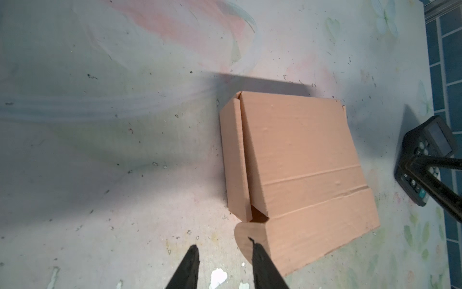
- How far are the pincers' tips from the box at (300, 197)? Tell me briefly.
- The gap between the jaw tips and the box at (300, 197) is about 8.5 centimeters.
